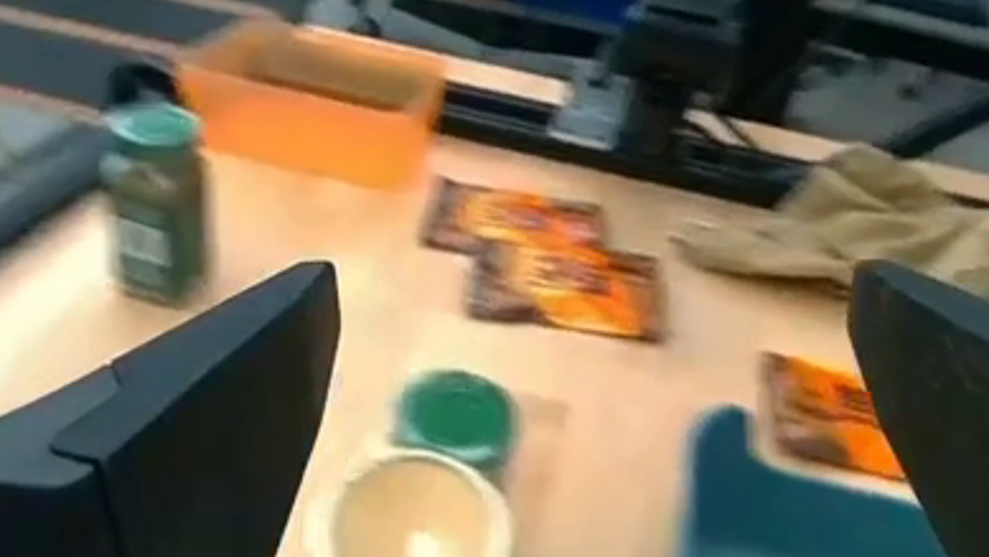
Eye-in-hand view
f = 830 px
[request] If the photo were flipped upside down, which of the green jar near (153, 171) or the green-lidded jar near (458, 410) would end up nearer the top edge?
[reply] the green-lidded jar
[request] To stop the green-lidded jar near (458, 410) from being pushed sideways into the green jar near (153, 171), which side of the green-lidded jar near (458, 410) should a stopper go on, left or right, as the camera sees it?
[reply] left
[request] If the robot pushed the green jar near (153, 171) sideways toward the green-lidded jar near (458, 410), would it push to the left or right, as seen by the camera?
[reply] right
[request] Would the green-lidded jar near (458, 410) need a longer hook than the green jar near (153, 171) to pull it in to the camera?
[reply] no
